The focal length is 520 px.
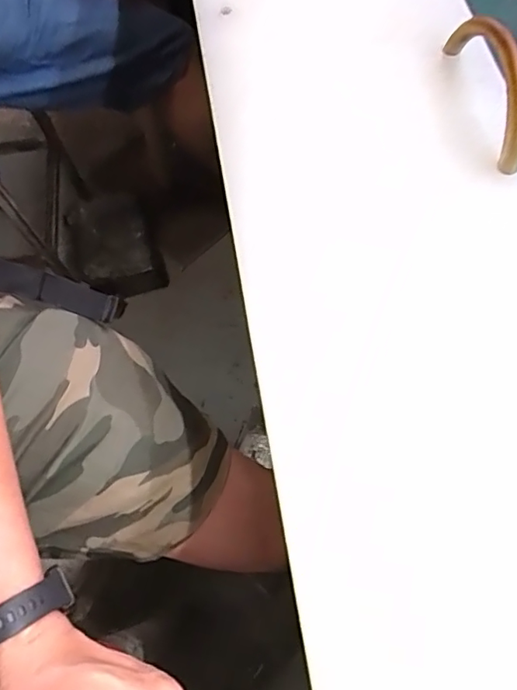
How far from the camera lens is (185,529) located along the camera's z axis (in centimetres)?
43.8

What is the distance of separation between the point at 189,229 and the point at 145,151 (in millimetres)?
231

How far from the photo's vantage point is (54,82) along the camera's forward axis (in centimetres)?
81.4

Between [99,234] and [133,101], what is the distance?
0.37 meters

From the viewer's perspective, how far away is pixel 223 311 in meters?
1.26

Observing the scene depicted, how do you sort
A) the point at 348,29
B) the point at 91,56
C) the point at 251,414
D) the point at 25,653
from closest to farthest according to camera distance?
1. the point at 25,653
2. the point at 348,29
3. the point at 91,56
4. the point at 251,414

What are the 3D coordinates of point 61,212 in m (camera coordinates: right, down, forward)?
(-0.489, -0.330, 1.297)

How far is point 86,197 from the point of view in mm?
1332

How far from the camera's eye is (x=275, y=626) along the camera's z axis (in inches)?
37.89

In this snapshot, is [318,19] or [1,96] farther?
[1,96]

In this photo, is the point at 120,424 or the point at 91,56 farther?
the point at 91,56

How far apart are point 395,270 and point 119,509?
1.338ft

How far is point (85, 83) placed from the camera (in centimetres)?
81.8

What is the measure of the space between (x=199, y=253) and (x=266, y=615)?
827 millimetres

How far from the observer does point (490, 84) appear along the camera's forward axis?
0.42 metres

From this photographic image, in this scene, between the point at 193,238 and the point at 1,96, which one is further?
the point at 193,238

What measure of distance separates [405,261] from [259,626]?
733mm

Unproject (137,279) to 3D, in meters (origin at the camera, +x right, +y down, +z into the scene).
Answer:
(-0.277, -0.149, 1.191)

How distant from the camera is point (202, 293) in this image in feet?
4.20

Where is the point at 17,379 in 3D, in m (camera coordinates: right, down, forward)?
(-0.180, 0.025, 0.392)

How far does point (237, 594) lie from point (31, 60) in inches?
38.17

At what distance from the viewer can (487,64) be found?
0.40 m

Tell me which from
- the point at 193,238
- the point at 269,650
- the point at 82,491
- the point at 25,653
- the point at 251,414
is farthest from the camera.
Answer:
the point at 193,238
